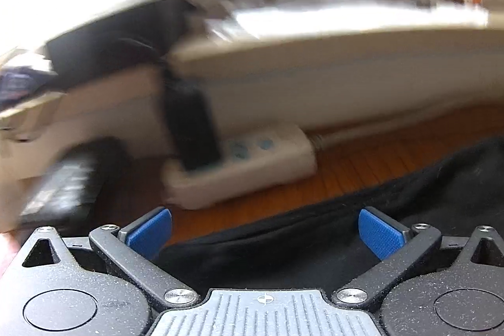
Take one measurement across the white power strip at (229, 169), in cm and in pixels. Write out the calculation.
Actual size ≈ 13.1 cm
Opposite edges: (166, 189), (311, 144)
Size in pixels = √((311 - 166)² + (189 - 144)²) = 152 px
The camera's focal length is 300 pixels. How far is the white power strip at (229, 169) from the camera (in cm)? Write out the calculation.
Distance = focal length × actual size / size in pixels = 300 × 13.1 / 152 = 25.9 cm
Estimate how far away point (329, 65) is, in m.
0.256
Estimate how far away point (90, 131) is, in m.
0.261
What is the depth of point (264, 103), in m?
0.265
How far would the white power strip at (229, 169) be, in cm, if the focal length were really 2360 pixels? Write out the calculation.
Distance = focal length × actual size / size in pixels = 2360 × 13.1 / 152 = 203.4 cm
